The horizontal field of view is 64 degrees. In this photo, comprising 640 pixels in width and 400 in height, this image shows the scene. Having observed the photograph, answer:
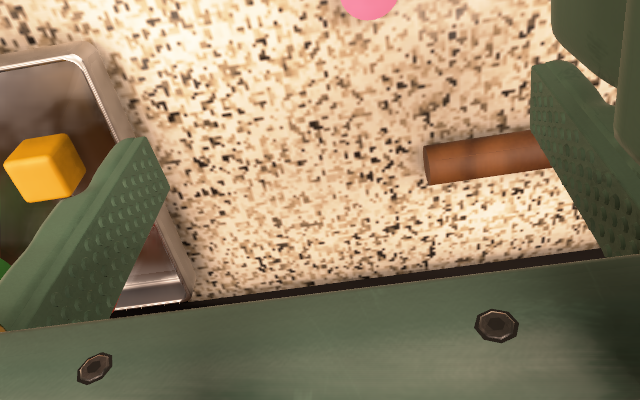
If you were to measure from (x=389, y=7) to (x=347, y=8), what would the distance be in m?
0.025

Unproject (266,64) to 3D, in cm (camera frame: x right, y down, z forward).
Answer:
(-3.8, -9.7, 36.8)

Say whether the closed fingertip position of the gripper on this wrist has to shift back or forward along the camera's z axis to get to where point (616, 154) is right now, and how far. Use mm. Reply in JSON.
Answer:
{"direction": "back", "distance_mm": 52}

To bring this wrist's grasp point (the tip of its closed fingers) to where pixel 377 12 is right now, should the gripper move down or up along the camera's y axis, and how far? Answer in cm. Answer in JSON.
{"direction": "up", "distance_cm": 9.3}

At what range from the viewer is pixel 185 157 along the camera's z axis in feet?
1.357

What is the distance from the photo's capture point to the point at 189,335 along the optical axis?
6.7 centimetres

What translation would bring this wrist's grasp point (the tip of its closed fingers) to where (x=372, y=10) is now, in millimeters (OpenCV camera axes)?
(27, -94, 156)

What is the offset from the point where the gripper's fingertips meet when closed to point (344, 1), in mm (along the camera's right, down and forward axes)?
(10, -98, 153)

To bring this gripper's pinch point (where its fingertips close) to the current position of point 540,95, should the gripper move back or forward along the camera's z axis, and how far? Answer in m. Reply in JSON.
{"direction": "back", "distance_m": 0.019}

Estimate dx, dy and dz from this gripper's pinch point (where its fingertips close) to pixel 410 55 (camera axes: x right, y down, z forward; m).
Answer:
(0.061, -0.083, 0.215)

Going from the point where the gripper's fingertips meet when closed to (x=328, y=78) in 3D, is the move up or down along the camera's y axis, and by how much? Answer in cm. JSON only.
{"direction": "up", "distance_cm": 6.9}

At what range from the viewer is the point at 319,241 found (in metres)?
0.470

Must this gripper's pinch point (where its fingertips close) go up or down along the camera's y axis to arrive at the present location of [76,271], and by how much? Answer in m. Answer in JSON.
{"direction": "down", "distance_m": 0.036}

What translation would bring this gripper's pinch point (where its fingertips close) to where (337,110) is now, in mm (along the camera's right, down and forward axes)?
(9, -48, 240)

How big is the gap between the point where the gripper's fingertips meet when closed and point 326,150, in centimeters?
26.2

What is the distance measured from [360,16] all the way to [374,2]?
1.1 centimetres

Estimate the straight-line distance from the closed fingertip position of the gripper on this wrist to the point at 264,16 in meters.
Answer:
0.227

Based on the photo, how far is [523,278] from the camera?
63 mm

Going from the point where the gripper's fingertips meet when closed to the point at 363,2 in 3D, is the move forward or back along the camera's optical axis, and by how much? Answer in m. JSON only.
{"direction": "forward", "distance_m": 0.154}
